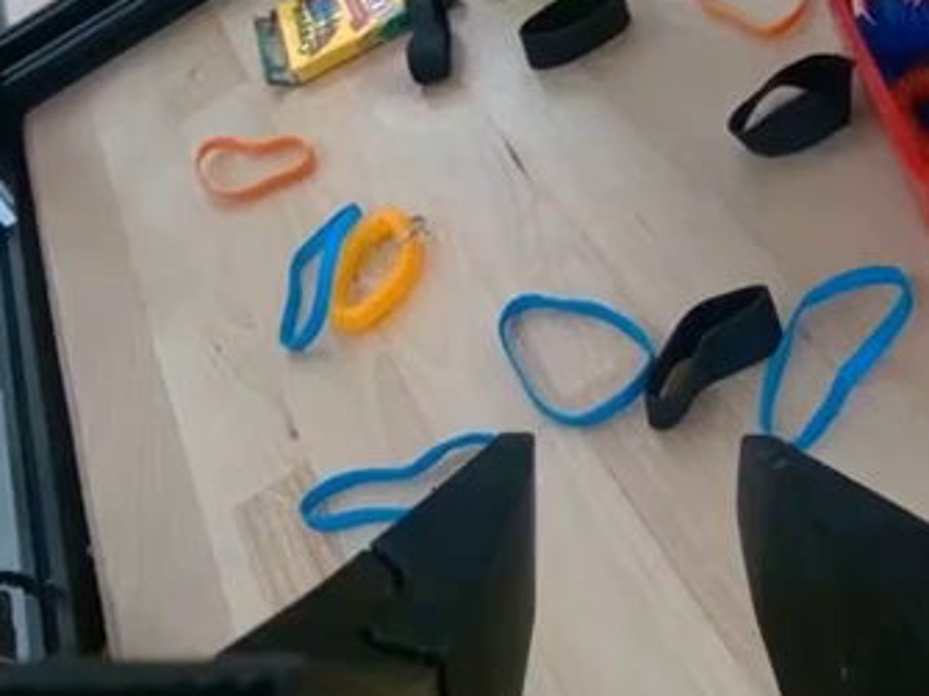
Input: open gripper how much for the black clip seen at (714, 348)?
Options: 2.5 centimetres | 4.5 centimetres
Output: 2.5 centimetres
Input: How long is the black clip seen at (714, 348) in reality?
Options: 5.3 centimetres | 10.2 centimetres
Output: 5.3 centimetres
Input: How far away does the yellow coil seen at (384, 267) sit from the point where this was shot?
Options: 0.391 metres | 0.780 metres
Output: 0.391 metres
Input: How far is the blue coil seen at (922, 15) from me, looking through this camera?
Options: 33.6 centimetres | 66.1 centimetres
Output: 33.6 centimetres
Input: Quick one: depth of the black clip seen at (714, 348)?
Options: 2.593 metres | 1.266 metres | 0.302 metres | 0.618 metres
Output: 0.302 metres
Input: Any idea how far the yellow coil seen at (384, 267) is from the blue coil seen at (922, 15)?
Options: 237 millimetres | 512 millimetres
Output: 237 millimetres
